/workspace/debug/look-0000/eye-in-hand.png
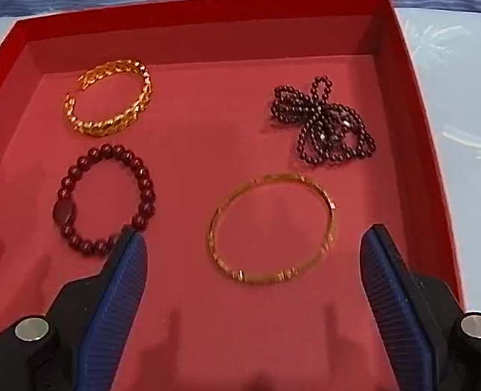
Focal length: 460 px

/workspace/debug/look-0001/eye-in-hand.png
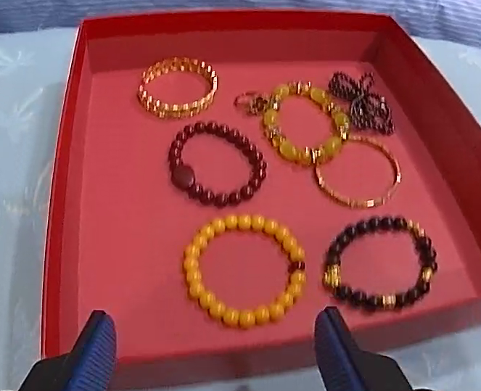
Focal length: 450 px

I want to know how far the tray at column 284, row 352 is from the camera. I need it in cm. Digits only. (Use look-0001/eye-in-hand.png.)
16.3
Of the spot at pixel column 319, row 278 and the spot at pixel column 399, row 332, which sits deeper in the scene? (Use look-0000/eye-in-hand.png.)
spot at pixel column 319, row 278
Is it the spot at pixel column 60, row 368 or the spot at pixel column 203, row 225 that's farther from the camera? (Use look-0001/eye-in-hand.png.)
spot at pixel column 203, row 225
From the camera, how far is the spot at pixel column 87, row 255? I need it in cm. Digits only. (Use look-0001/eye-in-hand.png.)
22.1
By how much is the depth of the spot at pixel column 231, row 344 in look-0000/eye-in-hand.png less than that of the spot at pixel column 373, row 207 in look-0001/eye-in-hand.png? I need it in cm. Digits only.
7.3
